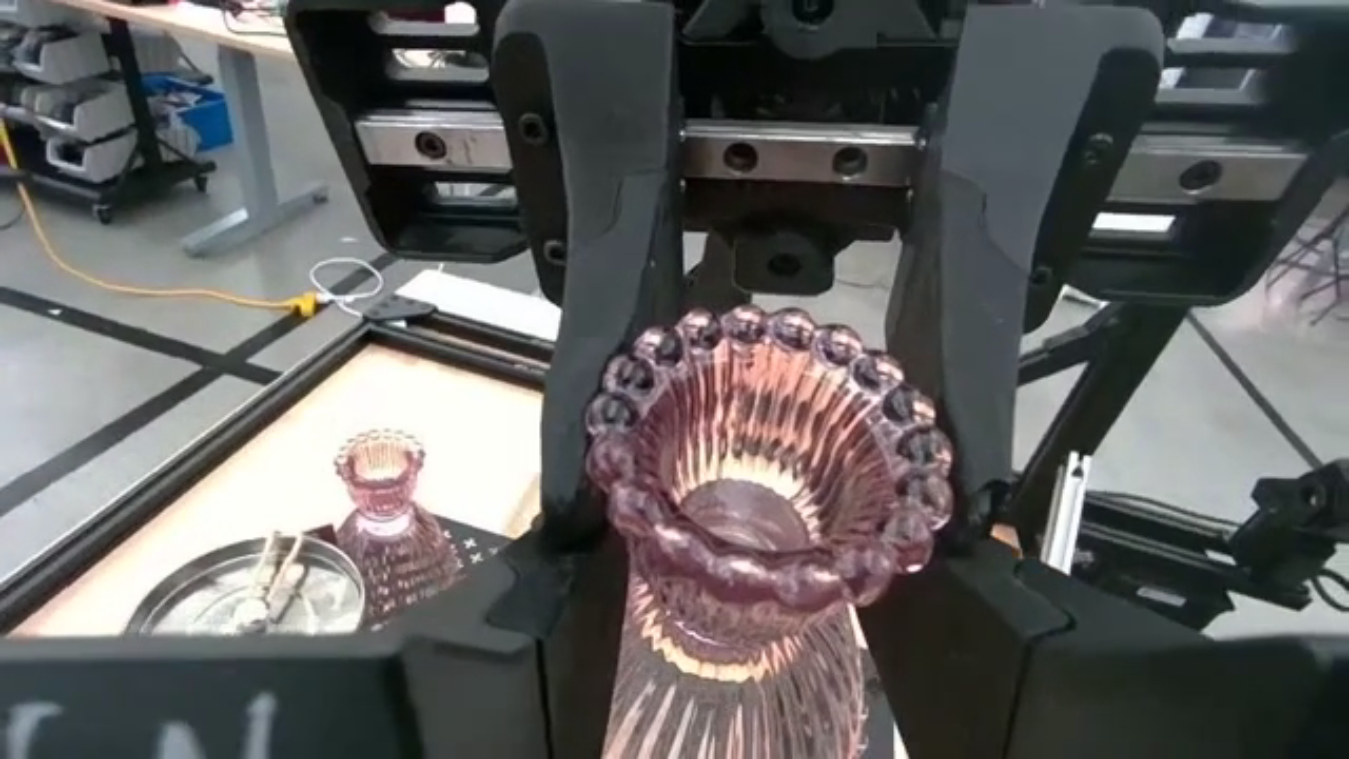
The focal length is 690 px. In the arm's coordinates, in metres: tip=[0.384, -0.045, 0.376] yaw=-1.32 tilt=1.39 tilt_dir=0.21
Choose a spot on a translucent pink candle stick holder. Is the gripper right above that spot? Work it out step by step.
Translucent pink candle stick holder: at (766, 475)
Spot straight below the gripper: (742, 506)
Error right in the picture ≈ -0.001 m
Error up in the picture ≈ -0.008 m (as if seen from straight overhead; perspective puts the point's pixel above the landing spot)
Picture right, in the arm's axes = (cos(yaw), sin(yaw)) = (cos(-1.32), sin(-1.32)) = (0.248, -0.969)
Picture up, in the arm's axes = (-sin(yaw), cos(yaw)) = (0.969, 0.248)
Move = error right * picture right + error up * picture up = -0.001 * (0.248, -0.969) + (-0.008) * (0.969, 0.248) = (-0.008, -0.001) m
Target = tip + move = (0.384, -0.045) + (-0.008, -0.001) = (0.376, -0.046) m
Length of the move = sqrt((-0.008)^2 + (-0.001)^2) = 0.008 m
Lined up (within 0.02 m)? 0.008 < 0.02, so yes
